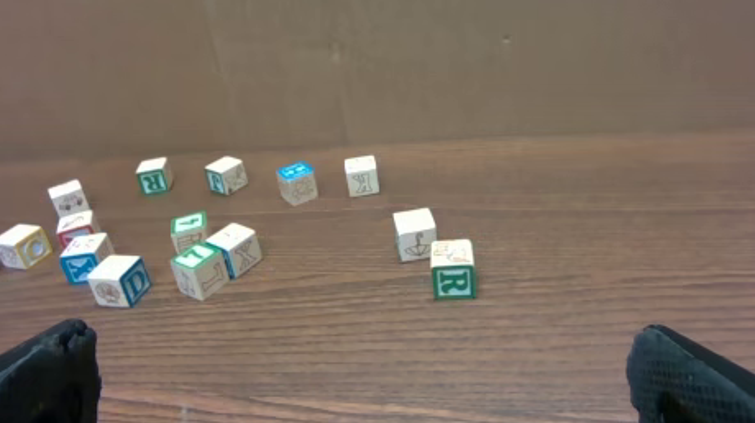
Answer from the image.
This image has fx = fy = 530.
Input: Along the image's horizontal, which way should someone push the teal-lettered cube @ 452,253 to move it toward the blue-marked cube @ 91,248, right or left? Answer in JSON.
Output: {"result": "left"}
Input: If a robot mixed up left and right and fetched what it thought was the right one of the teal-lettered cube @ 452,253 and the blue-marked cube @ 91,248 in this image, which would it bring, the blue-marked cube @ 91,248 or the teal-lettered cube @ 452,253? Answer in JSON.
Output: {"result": "the blue-marked cube"}
